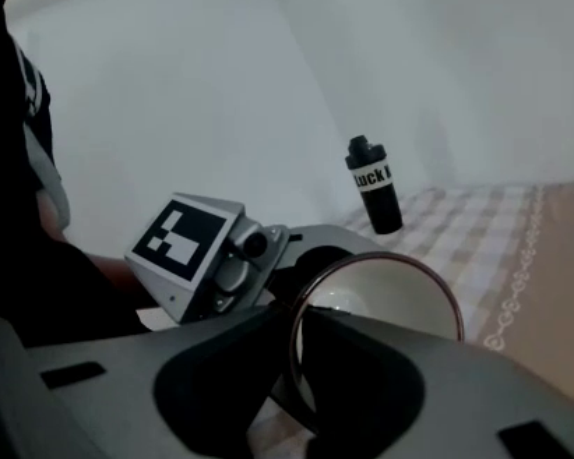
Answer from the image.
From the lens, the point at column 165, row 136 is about 51 cm away.
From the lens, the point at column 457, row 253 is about 27 cm away.
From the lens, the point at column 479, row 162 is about 38 cm away.
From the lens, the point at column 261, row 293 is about 15 cm away.
